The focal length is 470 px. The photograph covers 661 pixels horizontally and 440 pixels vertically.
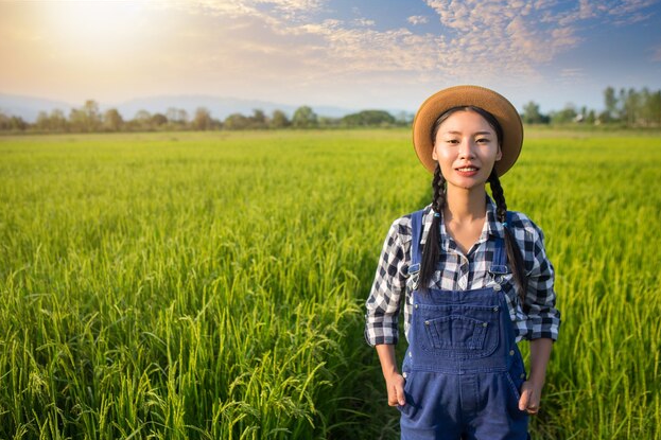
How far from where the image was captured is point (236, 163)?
1281 cm

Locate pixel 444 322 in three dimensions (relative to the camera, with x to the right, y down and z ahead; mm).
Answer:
(280, 254, 1160)

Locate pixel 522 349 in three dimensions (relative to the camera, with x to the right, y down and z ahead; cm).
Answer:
(96, 65, 236)

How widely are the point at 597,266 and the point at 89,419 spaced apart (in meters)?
3.16

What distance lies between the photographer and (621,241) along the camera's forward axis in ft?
13.7

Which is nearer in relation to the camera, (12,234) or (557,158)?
(12,234)

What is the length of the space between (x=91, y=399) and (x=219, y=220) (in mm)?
2693

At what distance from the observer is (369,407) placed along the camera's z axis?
83.8 inches

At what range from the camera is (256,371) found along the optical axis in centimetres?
152

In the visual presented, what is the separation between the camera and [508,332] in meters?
1.17

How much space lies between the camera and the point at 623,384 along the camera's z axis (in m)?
2.07

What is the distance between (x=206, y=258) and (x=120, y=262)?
553 millimetres

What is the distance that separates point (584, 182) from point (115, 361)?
27.6 ft

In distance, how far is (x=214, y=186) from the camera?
762cm

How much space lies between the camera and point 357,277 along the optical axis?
2.90 metres

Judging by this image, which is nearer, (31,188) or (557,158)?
(31,188)

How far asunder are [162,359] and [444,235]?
134 cm

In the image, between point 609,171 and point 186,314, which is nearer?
point 186,314

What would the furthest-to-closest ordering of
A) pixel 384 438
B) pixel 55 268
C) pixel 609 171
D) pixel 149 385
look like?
pixel 609 171
pixel 55 268
pixel 384 438
pixel 149 385

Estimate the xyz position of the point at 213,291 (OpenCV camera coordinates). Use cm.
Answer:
(-56, 34, 227)

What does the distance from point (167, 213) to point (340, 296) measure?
2966 mm

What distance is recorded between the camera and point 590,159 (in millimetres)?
13493

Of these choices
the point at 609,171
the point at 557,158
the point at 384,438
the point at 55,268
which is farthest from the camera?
the point at 557,158
